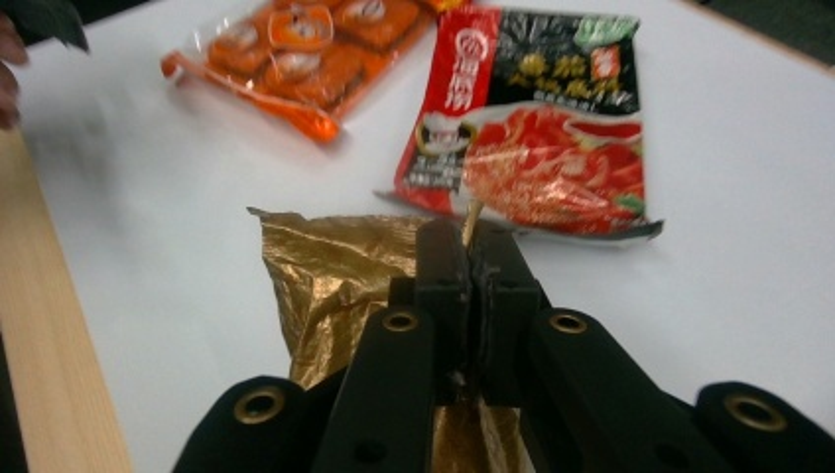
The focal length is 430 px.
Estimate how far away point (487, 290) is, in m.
0.081
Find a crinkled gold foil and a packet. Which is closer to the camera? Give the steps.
Crinkled gold foil: at (335, 257), depth ≈ 12.6 cm
Packet: at (522, 144), depth ≈ 24.3 cm
Compare the depths: 12.6 < 24.3
Closer to the camera: crinkled gold foil
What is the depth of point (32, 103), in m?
0.347
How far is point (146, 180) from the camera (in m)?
0.298
